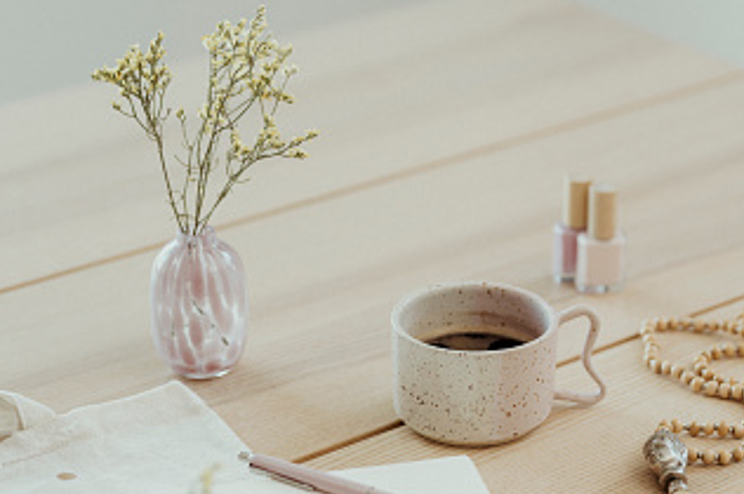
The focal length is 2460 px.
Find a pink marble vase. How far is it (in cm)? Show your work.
Pixel: (198, 306)
Endpoints: (198, 234), (201, 377)
Size in the image = sqrt((201 - 198)^2 + (377 - 234)^2) = 143 px
Physical size ≈ 9.5 cm
Depth = focal length * physical size / size in the image = 2460 * 9.5 / 143 = 163.4 cm
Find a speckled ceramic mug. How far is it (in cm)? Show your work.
Pixel: (481, 361)
Endpoints: (396, 365), (589, 356)
Size in the image = sqrt((589 - 396)^2 + (365 - 356)^2) = 193 px
Physical size ≈ 12.2 cm
Depth = focal length * physical size / size in the image = 2460 * 12.2 / 193 = 155.5 cm
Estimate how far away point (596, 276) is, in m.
1.764
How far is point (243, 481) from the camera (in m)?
1.498
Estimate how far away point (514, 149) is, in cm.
201.1
